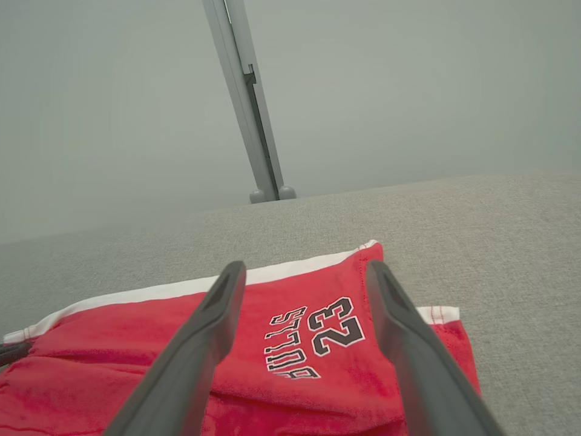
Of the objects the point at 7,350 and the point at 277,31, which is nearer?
the point at 7,350

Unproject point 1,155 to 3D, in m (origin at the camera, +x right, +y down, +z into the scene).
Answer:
(-0.712, -0.153, 0.748)

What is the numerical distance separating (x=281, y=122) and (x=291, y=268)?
1.550ft

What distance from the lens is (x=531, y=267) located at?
8.50 inches

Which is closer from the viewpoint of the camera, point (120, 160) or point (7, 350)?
point (7, 350)

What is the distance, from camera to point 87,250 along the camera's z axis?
0.380 m

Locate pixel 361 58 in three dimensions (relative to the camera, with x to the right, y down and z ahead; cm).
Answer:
(13.3, -29.7, 57.8)

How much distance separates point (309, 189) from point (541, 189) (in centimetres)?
47.9

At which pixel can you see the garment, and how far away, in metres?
(115, 327), 0.228 metres

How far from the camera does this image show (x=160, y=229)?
395mm

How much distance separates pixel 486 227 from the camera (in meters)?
0.268

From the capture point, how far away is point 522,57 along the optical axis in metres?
0.545

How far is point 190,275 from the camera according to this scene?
11.09 inches

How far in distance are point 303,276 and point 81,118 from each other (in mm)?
702

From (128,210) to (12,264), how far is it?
0.431 m

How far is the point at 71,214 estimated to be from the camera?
0.832 m

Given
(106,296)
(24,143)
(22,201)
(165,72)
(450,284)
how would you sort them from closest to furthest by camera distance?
(450,284), (106,296), (165,72), (24,143), (22,201)

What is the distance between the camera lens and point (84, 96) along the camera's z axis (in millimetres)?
661
